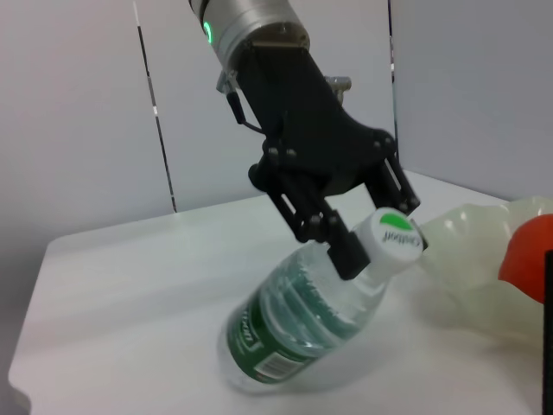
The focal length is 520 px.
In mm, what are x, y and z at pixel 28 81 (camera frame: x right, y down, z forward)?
(-358, -180, 748)

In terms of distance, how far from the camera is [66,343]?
1.542 feet

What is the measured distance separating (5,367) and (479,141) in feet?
2.541

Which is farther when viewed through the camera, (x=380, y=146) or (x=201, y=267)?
(x=201, y=267)

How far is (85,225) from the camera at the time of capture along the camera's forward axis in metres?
0.820

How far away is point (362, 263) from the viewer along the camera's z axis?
0.266 metres

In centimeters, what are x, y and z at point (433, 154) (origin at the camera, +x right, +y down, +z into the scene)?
(23.9, -8.6, 83.2)

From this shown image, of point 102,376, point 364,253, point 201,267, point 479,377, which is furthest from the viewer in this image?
point 201,267

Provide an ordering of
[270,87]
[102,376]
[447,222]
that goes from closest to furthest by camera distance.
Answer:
[270,87] < [102,376] < [447,222]

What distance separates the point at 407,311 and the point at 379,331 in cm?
4.0

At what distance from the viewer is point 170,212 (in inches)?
33.91

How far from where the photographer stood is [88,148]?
0.795 meters

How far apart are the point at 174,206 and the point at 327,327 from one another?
0.610 metres

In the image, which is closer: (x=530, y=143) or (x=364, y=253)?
(x=364, y=253)

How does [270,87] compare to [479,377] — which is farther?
[479,377]

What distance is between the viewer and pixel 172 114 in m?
0.818

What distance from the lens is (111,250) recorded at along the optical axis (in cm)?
70.4

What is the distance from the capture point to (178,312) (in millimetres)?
504

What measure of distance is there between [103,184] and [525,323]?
643mm

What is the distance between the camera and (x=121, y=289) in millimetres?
573

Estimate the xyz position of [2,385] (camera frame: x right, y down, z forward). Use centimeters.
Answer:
(-41.4, 26.1, 78.0)

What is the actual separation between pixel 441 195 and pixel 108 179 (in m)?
0.502

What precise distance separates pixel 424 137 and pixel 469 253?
0.387 meters
